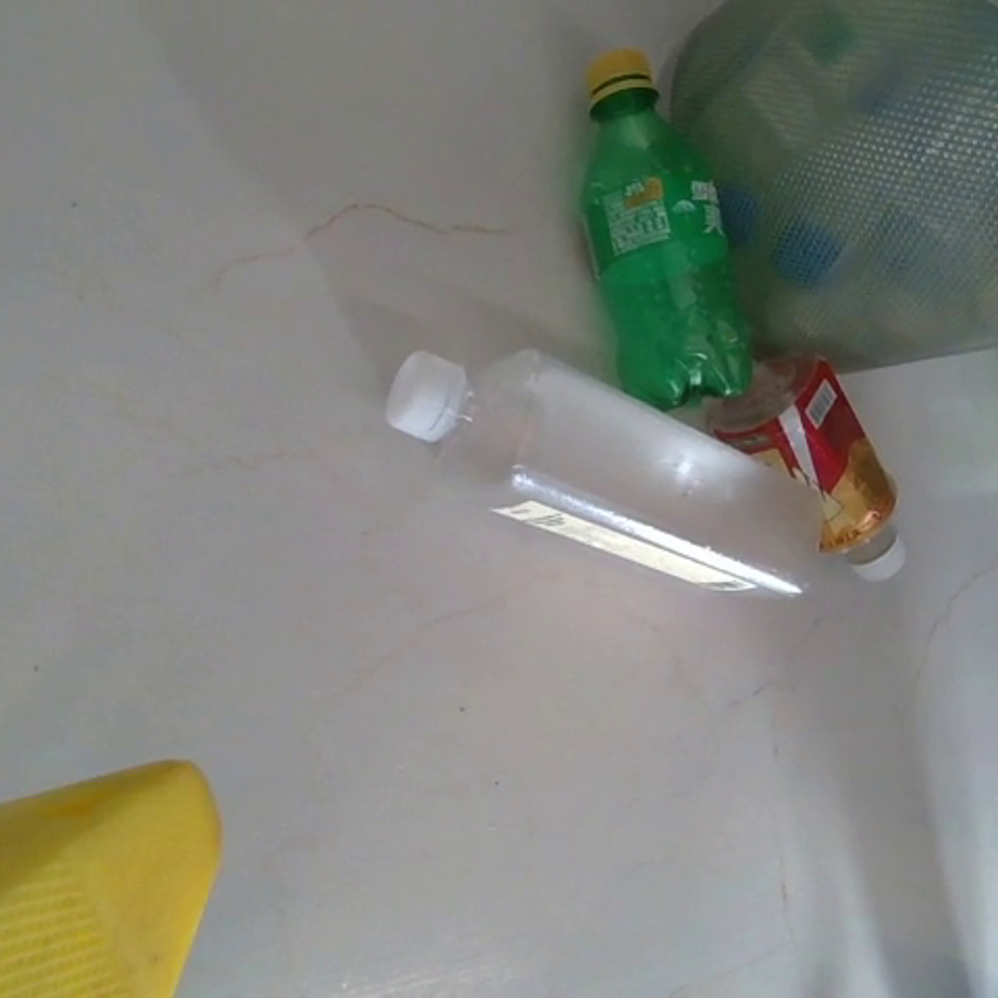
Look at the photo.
Judged by actual dimensions rather than image size, the smaller of the white cap located at column 429, row 389 and the green bottle is the white cap.
the on-screen vertical direction for getting the white cap located at column 429, row 389 to the yellow cap located at column 618, row 71 is up
The photo shows the white cap located at column 429, row 389, relative to the green bottle, on the left.
From the green bottle located at column 651, row 198, the spot where the yellow cap located at column 618, row 71 is lies, in the camera's frame, 1.4 cm to the left, 6.3 cm up and 1.6 cm forward.
